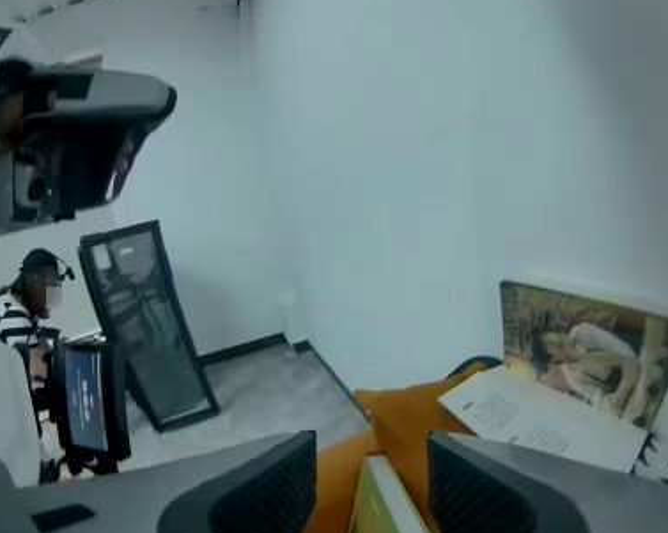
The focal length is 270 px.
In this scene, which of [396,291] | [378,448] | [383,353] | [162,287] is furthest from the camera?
[162,287]

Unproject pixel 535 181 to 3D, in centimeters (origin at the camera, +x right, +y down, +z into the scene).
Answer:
(24.3, -11.4, 27.5)

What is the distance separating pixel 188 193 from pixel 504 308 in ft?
6.394

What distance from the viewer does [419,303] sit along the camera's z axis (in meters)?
0.550

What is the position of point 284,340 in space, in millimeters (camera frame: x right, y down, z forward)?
(-404, 585, 2072)

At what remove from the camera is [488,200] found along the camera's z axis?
349 millimetres

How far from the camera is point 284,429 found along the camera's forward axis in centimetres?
121.4

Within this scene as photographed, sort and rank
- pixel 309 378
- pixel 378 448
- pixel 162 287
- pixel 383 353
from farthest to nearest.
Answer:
1. pixel 309 378
2. pixel 162 287
3. pixel 383 353
4. pixel 378 448

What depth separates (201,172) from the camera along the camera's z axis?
1745 mm

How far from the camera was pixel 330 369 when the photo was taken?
4.746ft

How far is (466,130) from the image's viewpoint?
0.359 m

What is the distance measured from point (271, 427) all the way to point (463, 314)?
1242 mm

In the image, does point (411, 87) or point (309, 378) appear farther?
point (309, 378)

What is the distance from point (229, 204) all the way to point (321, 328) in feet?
3.588

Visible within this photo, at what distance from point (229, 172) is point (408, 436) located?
6.325ft

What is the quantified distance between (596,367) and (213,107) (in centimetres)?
224.6

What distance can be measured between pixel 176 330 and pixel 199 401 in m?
0.448

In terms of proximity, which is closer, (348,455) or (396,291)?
(348,455)

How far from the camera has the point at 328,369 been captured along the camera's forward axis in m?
1.500

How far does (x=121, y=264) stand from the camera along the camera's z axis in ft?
3.715

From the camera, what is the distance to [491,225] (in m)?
0.350

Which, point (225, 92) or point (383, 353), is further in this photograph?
point (225, 92)

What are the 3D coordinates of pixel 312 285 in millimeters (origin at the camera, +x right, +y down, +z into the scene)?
(-109, 97, 1359)
